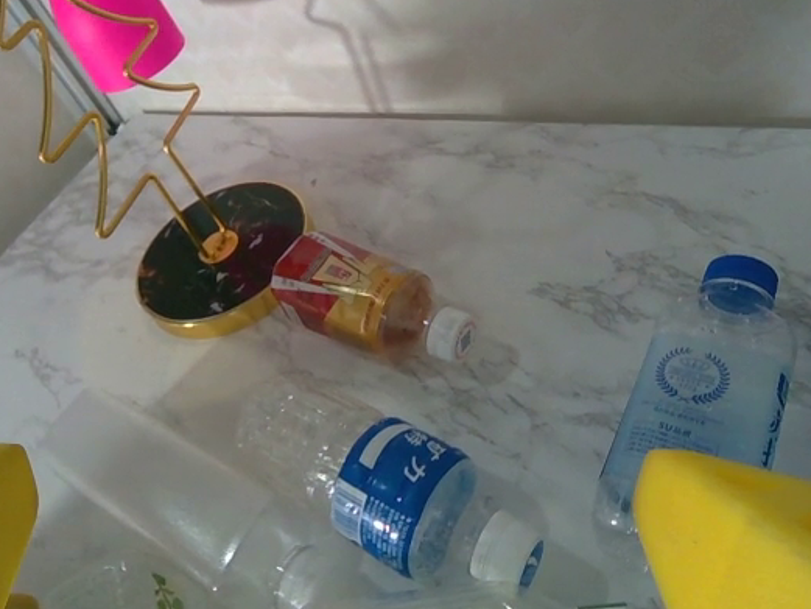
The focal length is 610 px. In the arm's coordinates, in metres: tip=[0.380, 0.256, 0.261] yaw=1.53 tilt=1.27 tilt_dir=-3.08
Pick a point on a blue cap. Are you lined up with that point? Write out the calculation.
Blue cap: pixel (738, 268)
Where the gripper would land if it went straight down: below the image
Error right in the image: about 0.148 m
Error up in the image: about 0.174 m
Image right, in the arm's axes = (cos(yaw), sin(yaw)) = (cos(1.53), sin(1.53)) = (0.041, 0.999)
Image up, in the arm's axes = (-sin(yaw), cos(yaw)) = (-0.999, 0.041)
Move = error right * image right + error up * image up = 0.148 * (0.041, 0.999) + 0.174 * (-0.999, 0.041) = (-0.168, 0.155) m
Goal = tip + move = (0.380, 0.256) + (-0.168, 0.155) = (0.212, 0.411) m
Distance to move = sqrt((-0.168)^2 + 0.155^2) = 0.229 m
Lined up (within 0.02 m)? 0.229 >= 0.02, so no
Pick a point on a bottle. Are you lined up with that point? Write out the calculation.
Bottle: pixel (710, 393)
Where the gripper would land if it went straight down: below the image
Error right in the image: about 0.106 m
Error up in the image: about 0.103 m
Image right, in the arm's axes = (cos(yaw), sin(yaw)) = (cos(1.53), sin(1.53)) = (0.041, 0.999)
Image up, in the arm's axes = (-sin(yaw), cos(yaw)) = (-0.999, 0.041)
Move = error right * image right + error up * image up = 0.106 * (0.041, 0.999) + 0.103 * (-0.999, 0.041) = (-0.099, 0.110) m
Goal = tip + move = (0.380, 0.256) + (-0.099, 0.110) = (0.281, 0.366) m
Distance to move = sqrt((-0.099)^2 + 0.110^2) = 0.148 m
Lined up (within 0.02 m)? 0.148 >= 0.02, so no
